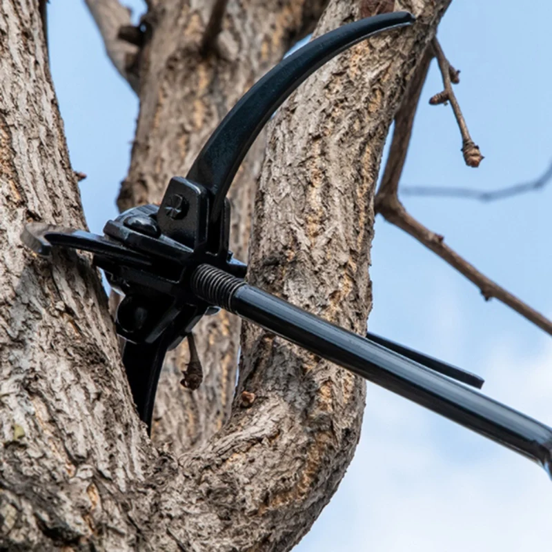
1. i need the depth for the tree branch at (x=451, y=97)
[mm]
About 647mm
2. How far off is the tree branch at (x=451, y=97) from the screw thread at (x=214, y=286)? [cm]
About 17.4cm
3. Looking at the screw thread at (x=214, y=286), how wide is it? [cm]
About 1.4cm
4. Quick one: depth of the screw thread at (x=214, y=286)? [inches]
About 21.2in
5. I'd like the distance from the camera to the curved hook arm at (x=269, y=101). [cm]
About 56.8cm
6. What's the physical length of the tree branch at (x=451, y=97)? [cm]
About 6.1cm
